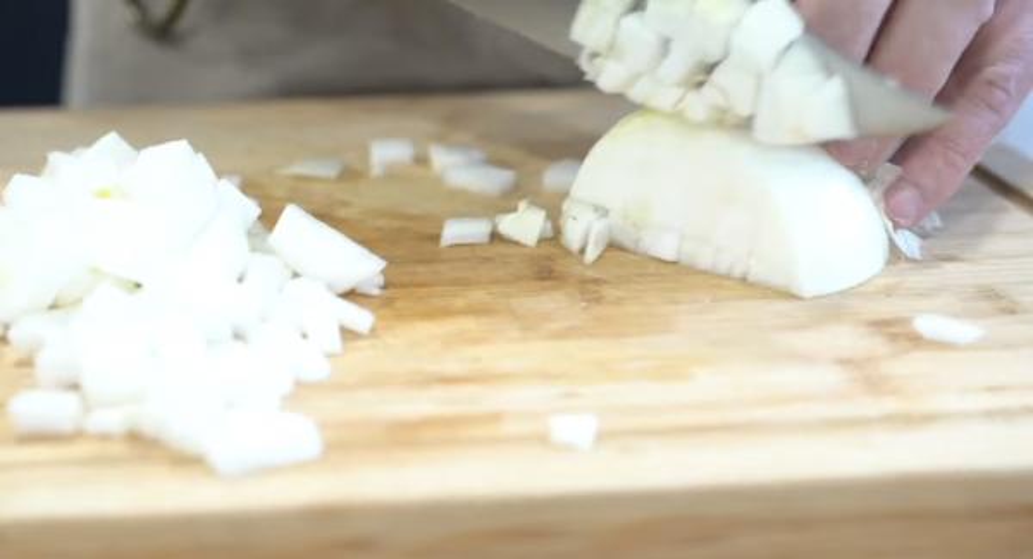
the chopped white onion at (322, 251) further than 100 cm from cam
No.
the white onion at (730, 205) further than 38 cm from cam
Yes.
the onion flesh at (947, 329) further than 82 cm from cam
No.
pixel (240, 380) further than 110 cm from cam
No.
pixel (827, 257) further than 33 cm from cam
Yes.
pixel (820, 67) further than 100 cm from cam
No.
